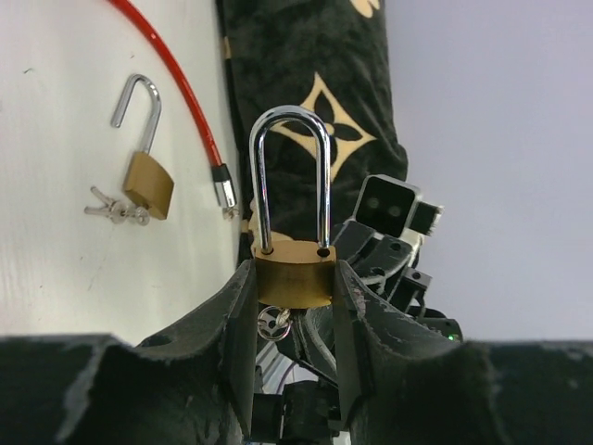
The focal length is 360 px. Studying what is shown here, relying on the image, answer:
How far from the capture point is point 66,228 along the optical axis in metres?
0.266

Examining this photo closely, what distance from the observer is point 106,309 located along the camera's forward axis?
0.978 feet

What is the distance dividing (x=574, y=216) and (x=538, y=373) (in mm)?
800

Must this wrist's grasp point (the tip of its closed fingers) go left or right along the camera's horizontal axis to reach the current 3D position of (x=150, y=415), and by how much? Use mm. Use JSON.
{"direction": "left", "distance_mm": 19}

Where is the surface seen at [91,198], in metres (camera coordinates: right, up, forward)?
(-0.171, 0.019, 0.290)

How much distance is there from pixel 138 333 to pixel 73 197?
139 millimetres

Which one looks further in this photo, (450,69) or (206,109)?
(450,69)

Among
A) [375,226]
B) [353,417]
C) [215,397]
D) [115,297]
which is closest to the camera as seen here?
[215,397]

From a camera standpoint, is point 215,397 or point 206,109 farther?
point 206,109

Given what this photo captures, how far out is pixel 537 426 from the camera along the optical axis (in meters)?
0.029

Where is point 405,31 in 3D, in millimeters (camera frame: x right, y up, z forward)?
(210, 386, 730)

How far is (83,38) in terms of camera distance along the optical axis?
29.4 cm

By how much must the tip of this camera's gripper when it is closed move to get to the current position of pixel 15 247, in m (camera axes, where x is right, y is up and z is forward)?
(-0.180, 0.003, 0.078)

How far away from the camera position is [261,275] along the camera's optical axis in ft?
0.449

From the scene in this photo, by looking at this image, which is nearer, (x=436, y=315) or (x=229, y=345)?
(x=229, y=345)

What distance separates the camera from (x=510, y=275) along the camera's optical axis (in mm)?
700

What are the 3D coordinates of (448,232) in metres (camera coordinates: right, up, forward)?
(0.295, -0.021, 0.726)

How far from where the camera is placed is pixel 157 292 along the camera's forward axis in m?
0.367

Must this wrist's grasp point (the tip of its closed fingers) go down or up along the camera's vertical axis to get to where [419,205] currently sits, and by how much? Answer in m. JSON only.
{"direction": "up", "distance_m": 0.032}

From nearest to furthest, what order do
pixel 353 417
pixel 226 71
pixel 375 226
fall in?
pixel 353 417
pixel 375 226
pixel 226 71

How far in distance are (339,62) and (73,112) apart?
0.381m

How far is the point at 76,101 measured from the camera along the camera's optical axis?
0.282m

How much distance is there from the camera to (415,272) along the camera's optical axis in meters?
0.248

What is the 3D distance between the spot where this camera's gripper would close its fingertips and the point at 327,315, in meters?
0.038

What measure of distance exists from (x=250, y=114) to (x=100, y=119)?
0.894 feet

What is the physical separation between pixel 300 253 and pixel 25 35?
258mm

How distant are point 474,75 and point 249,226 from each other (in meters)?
0.528
